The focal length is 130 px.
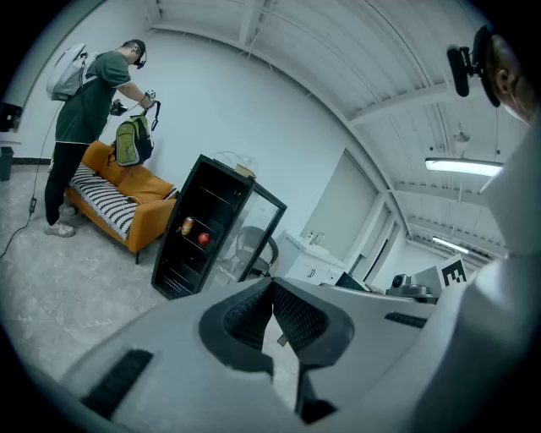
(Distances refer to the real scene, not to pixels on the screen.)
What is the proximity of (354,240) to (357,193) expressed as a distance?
3.507 ft

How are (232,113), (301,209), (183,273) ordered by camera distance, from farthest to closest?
1. (301,209)
2. (232,113)
3. (183,273)

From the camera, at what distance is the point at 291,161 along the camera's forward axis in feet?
5.064

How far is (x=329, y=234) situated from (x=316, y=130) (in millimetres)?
1754

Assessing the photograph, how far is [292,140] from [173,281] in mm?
1960

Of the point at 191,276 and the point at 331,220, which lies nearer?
the point at 191,276

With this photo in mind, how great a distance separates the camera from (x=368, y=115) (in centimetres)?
119.2

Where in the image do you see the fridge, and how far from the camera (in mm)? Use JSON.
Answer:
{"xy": [199, 227], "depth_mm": 824}

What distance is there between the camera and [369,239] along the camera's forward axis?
9.334 feet

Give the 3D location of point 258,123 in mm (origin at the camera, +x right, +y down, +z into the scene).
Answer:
(-147, -1111, 1320)

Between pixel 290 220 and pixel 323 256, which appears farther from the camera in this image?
pixel 290 220

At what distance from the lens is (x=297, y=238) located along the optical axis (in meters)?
1.705

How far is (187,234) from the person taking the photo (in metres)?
0.769

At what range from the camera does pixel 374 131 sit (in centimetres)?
147.6

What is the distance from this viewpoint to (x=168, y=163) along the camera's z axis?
1.121 meters

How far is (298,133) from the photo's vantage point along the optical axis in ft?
4.896

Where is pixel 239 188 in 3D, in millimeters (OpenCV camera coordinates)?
(-181, -163, 724)

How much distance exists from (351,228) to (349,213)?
1.187 ft
